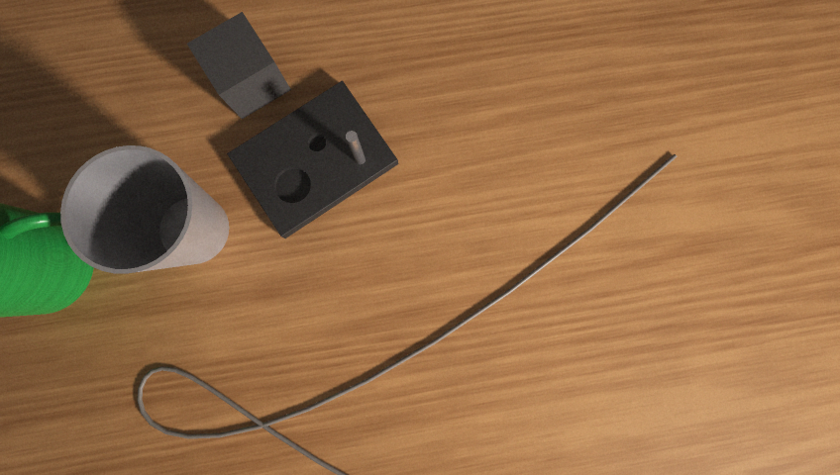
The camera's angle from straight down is 7 degrees.
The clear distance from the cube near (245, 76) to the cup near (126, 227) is 6.9 centimetres.
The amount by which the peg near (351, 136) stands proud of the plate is 5.9 centimetres.
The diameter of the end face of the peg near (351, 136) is 0.9 centimetres.
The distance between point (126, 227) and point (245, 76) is 15.0 centimetres.
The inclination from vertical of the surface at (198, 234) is 8 degrees.
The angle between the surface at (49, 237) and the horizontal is 89 degrees.
